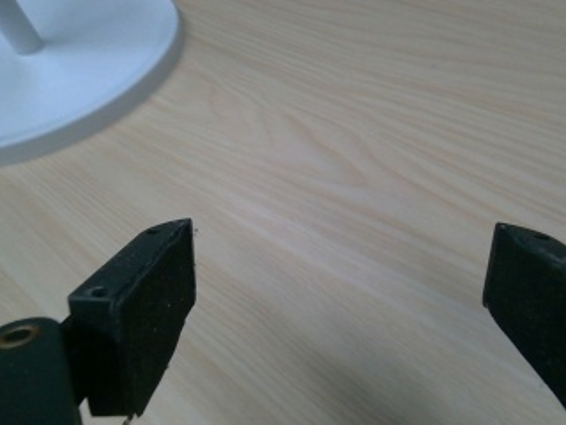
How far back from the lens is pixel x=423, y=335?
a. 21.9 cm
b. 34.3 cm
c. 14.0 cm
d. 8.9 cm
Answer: c
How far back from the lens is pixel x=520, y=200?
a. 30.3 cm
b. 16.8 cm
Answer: b
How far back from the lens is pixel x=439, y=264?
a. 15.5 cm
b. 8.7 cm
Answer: a
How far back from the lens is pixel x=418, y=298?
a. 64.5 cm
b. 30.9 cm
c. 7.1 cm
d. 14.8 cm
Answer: d
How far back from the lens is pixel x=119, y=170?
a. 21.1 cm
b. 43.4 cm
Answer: a
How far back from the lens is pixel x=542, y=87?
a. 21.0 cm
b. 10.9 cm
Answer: a
